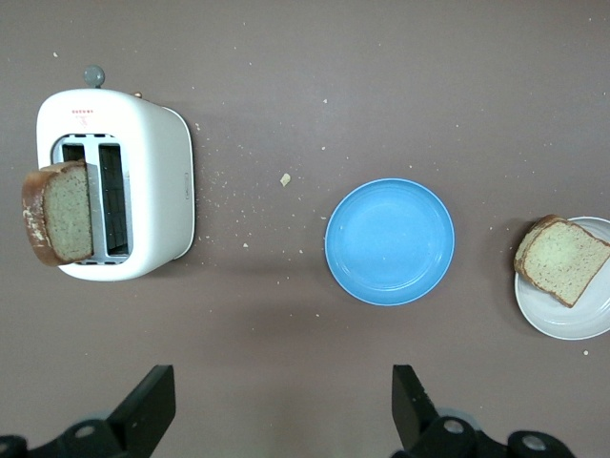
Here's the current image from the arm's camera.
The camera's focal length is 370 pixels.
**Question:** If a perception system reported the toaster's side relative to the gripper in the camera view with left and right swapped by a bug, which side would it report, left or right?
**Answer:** right

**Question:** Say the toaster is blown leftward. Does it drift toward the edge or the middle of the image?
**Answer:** the edge

